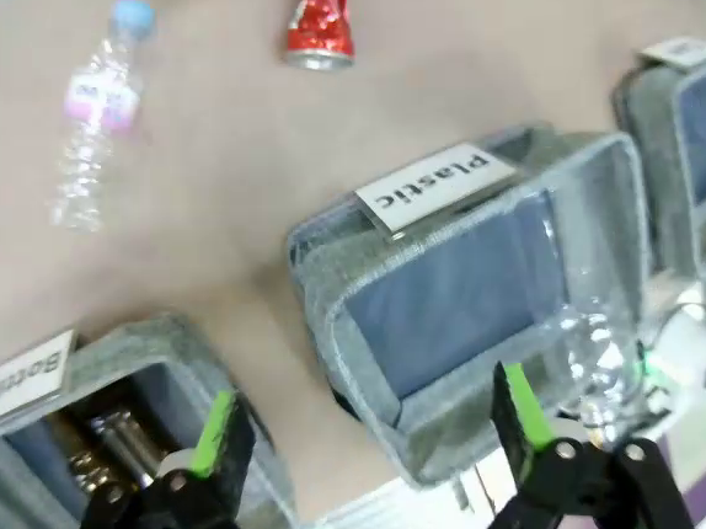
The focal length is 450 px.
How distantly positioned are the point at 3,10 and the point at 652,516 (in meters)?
0.483

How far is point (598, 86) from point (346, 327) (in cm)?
36.8

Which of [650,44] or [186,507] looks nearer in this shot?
[186,507]

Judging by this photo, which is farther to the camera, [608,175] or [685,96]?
[685,96]

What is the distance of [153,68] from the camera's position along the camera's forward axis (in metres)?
0.302

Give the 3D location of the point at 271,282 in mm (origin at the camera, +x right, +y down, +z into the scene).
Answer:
(-68, 15, 365)

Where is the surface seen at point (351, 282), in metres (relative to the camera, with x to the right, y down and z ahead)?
(-0.001, 0.010, 0.258)

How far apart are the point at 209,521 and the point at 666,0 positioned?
27.21 inches

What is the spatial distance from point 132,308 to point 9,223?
0.437 feet

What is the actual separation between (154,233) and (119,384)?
0.430ft

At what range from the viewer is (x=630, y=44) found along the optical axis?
0.409 meters

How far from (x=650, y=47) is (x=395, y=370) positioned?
0.492 metres

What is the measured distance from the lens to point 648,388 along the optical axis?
691 millimetres

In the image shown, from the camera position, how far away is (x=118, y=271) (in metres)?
0.329

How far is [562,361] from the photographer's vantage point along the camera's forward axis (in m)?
0.413

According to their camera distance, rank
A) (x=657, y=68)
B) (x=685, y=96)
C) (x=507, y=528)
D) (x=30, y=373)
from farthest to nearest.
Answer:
(x=685, y=96) → (x=657, y=68) → (x=30, y=373) → (x=507, y=528)

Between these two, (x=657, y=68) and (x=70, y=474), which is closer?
(x=70, y=474)

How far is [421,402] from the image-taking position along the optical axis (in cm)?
41.8

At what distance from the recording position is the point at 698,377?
23.18 inches

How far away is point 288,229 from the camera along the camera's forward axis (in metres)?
0.359

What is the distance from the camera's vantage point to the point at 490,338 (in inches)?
16.91

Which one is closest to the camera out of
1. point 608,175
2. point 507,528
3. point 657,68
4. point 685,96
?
point 507,528

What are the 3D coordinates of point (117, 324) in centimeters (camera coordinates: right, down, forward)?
(-19.8, 5.0, 33.7)
